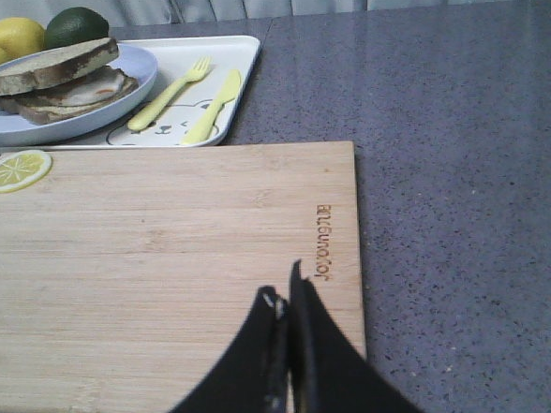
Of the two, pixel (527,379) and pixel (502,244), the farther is pixel (502,244).
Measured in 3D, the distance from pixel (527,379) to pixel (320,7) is 59.4cm.
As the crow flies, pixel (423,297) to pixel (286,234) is 9.6cm.
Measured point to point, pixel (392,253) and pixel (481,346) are 8.1cm apart.
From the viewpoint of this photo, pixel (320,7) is 68.7cm away.
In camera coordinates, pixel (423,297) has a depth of 28.7cm.
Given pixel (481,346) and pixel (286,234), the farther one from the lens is pixel (286,234).
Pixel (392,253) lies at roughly 31.6cm from the camera.
